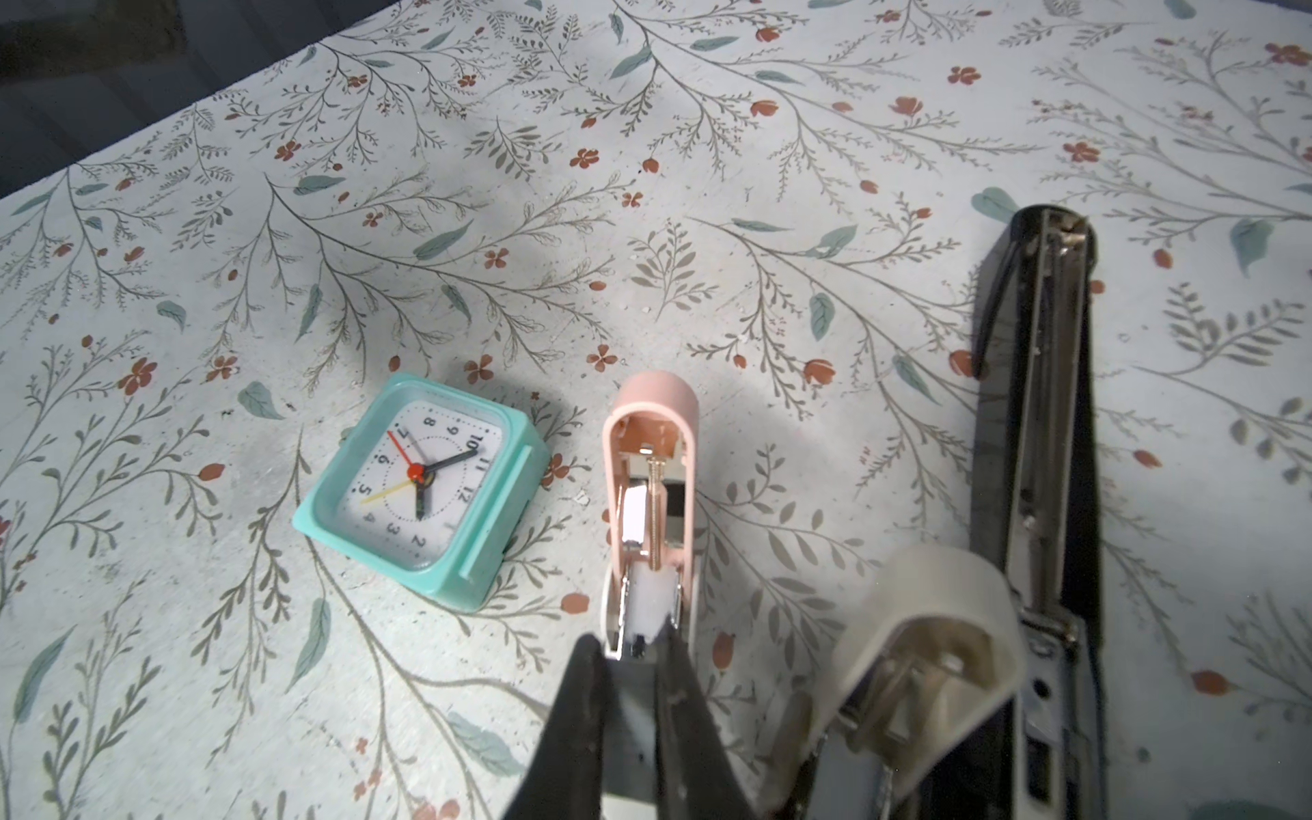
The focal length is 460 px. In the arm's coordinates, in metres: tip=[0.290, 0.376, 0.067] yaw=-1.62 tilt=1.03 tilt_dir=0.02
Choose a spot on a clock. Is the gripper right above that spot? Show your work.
Clock: at (417, 502)
Spot straight below the gripper: (626, 661)
Offset right in the picture ~ -0.071 m
Offset up in the picture ~ 0.046 m
Picture right, in the arm's axes = (cos(yaw), sin(yaw)) = (cos(-1.62), sin(-1.62)) = (-0.049, -0.999)
Picture up, in the arm's axes = (-sin(yaw), cos(yaw)) = (0.999, -0.049)
Move = offset right * picture right + offset up * picture up = -0.071 * (-0.049, -0.999) + 0.046 * (0.999, -0.049) = (0.049, 0.069) m
Target = tip + move = (0.290, 0.376) + (0.049, 0.069) = (0.339, 0.445) m
Length of the move = sqrt(0.049**2 + 0.069**2) = 0.085 m
Lined up (within 0.02 m)? 0.085 >= 0.02, so no
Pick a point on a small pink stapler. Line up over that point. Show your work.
Small pink stapler: at (649, 434)
Spot straight below the gripper: (626, 661)
Offset right in the picture ~ 0.007 m
Offset up in the picture ~ 0.044 m
Picture right, in the arm's axes = (cos(yaw), sin(yaw)) = (cos(-1.62), sin(-1.62)) = (-0.049, -0.999)
Picture up, in the arm's axes = (-sin(yaw), cos(yaw)) = (0.999, -0.049)
Move = offset right * picture right + offset up * picture up = 0.007 * (-0.049, -0.999) + 0.044 * (0.999, -0.049) = (0.044, -0.009) m
Target = tip + move = (0.290, 0.376) + (0.044, -0.009) = (0.334, 0.367) m
Length of the move = sqrt(0.044**2 + (-0.009)**2) = 0.045 m
Lined up before the move (within 0.02 m)? 0.045 >= 0.02, so no
